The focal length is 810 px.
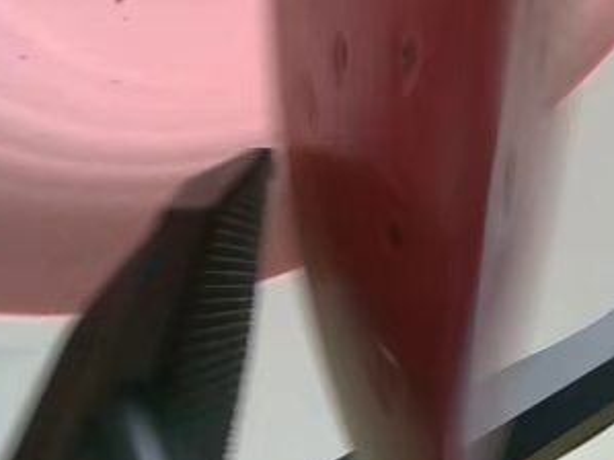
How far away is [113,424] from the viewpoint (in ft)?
0.277

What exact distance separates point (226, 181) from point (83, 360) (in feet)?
0.113

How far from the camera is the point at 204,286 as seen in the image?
99mm

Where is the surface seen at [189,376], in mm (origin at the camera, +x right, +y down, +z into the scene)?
(-13, 16, 95)

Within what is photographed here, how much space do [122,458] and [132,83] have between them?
9.1 centimetres

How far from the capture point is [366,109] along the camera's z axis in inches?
4.26

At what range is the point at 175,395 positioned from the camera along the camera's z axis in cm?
9.1

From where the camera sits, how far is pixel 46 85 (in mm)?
151

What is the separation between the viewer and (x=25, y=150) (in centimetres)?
16.0

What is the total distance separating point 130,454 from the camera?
0.087 m

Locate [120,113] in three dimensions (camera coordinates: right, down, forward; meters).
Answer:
(-0.036, -0.023, 0.164)

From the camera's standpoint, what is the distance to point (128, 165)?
0.175 m

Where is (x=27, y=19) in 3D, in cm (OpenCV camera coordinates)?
(-4.6, -3.5, 13.9)

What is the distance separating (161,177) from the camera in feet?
0.596
